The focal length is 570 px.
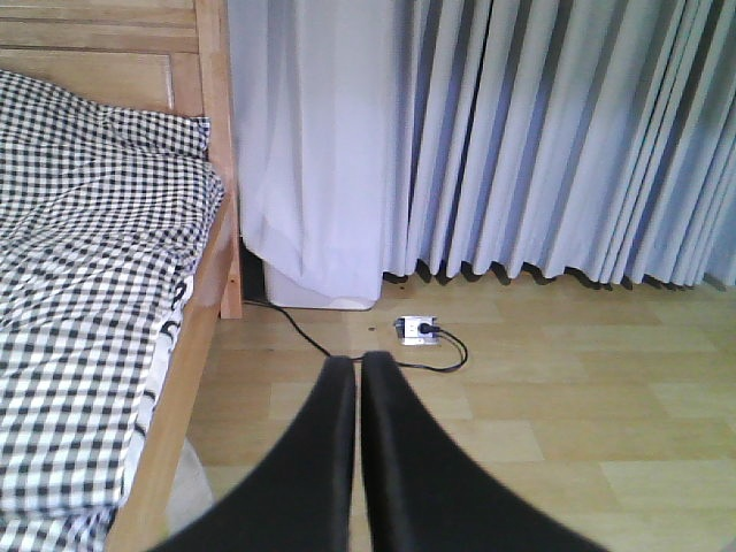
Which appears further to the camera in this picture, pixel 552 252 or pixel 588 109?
pixel 552 252

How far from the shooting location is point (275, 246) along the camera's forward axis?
1545mm

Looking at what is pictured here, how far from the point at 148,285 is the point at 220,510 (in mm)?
797

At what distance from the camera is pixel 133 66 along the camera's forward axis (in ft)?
4.277

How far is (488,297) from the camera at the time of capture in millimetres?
1848

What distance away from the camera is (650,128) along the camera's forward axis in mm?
1643

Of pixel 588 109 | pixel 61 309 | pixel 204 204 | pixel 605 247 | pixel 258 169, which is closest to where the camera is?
pixel 61 309

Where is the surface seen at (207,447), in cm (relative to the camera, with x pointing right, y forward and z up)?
(-32.7, 126.4, -43.0)

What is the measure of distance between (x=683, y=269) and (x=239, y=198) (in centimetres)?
143.9

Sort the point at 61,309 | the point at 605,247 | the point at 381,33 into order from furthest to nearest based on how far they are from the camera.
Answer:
the point at 605,247, the point at 381,33, the point at 61,309

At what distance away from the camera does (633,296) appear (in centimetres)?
190.1

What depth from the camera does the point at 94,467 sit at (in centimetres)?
58.9

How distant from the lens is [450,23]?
1479mm

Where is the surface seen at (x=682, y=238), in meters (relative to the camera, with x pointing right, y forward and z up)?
(1.036, 1.828, 0.046)

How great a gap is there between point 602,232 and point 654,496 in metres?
0.846

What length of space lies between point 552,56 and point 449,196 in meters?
0.473

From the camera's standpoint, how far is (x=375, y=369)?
111mm

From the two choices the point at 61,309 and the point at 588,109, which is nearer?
the point at 61,309

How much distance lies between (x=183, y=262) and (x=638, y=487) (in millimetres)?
1066

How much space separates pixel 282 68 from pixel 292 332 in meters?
0.719

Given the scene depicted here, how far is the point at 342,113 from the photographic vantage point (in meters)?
1.471

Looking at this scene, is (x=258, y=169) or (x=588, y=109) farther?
(x=588, y=109)

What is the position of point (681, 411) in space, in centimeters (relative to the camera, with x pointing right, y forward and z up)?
(81.9, 145.2, -39.9)
